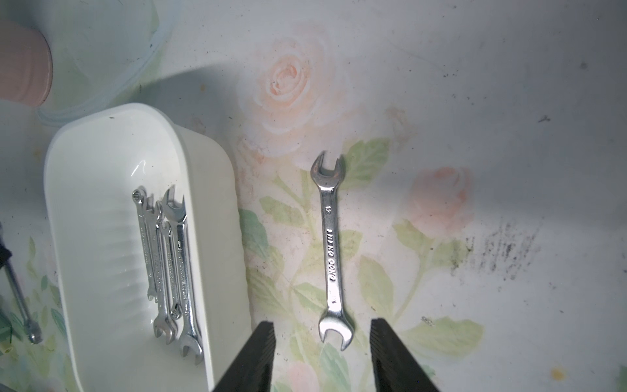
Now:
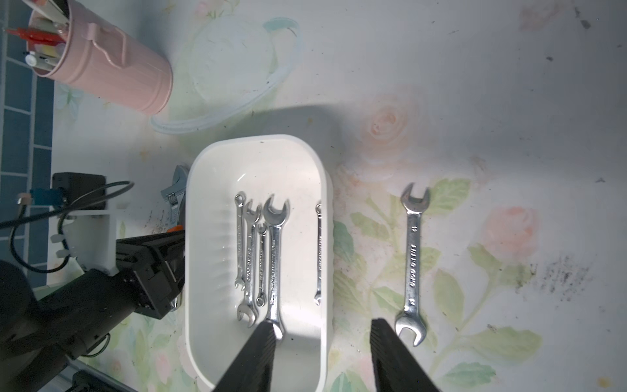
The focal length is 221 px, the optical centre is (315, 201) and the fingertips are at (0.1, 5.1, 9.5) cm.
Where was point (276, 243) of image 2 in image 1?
[182, 244]
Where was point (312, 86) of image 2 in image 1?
[199, 43]
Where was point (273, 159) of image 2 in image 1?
[157, 141]
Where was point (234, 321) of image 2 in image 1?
[152, 339]
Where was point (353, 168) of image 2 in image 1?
[256, 141]
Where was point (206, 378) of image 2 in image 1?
out of view
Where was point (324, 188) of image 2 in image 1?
[187, 169]
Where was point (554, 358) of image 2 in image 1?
[499, 350]
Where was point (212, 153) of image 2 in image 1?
[67, 141]
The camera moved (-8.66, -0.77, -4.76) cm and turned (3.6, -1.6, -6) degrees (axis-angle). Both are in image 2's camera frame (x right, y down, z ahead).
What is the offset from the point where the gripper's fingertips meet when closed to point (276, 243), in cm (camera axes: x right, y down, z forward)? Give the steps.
In image 1: (182, 244)
Lens distortion: small
Corrected for the turn = (182, 244) rotated by (-3.6, 1.6, 6) degrees = (184, 244)
Shift in x = 184 − 276 = -92 px
Pixels from centre = 184 − 315 = -131 px
Depth = (focal length × move right − pixels from centre × move ahead) ÷ shift = (221 × (-8.66) − (-131) × (-4.76)) ÷ (-92) = (-1913.86 − 623.56) ÷ (-92) = -2537.42 ÷ (-92) = 27.6 cm
Right of the camera ≈ -4.9 cm
Down from the camera ≈ 4.9 cm
Offset = (right, down, depth) − fingertips = (-4.9, 4.9, 27.6) − (0.1, 5.1, 9.5) = (-5.0, -0.2, 18.1) cm
Between the fingers? no
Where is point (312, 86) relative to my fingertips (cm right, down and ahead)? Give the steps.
In image 1: (199, 43)
Lens distortion: small
Corrected for the turn = (199, 43) rotated by (-3.6, 1.6, 6) degrees = (227, 55)
Shift in x = 227 − 312 = -85 px
Pixels from centre = 227 − 315 = -88 px
Depth = (focal length × move right − pixels from centre × move ahead) ÷ shift = (221 × (-8.66) − (-88) × (-4.76)) ÷ (-85) = (-1913.86 − 418.88) ÷ (-85) = -2332.74 ÷ (-85) = 27.4 cm
Right of the camera ≈ -0.4 cm
Down from the camera ≈ -13.4 cm
Offset = (right, down, depth) − fingertips = (-0.4, -13.4, 27.4) − (0.1, 5.1, 9.5) = (-0.5, -18.5, 17.9) cm
Between the fingers? no
